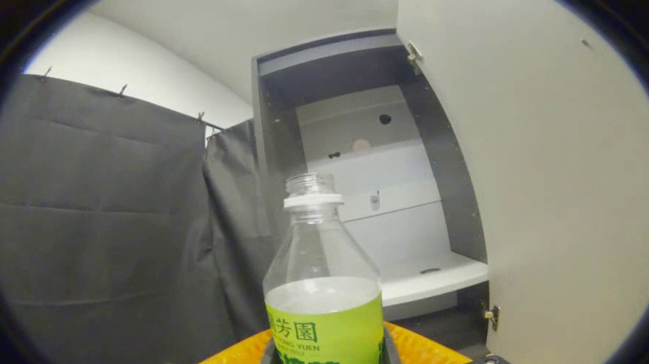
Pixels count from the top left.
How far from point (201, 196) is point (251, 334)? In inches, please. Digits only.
34.9
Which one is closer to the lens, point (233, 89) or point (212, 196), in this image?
point (212, 196)
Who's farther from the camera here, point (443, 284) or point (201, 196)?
point (201, 196)
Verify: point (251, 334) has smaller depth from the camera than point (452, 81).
no
